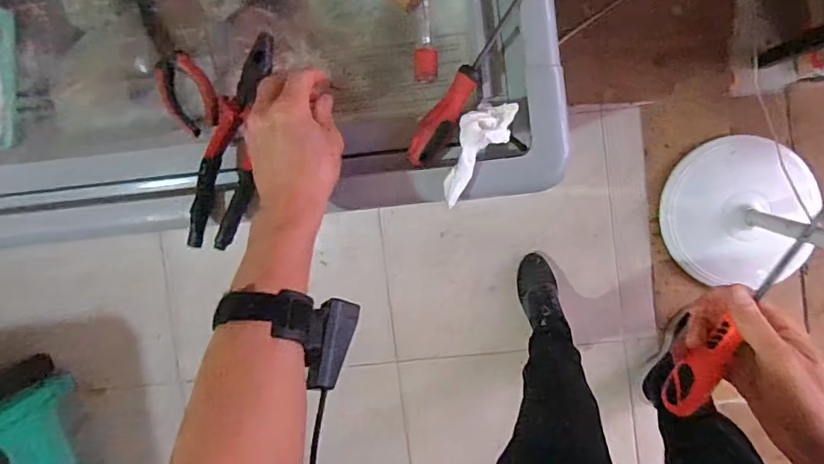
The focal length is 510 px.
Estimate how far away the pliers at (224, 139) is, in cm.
50.0
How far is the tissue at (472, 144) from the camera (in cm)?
47.8
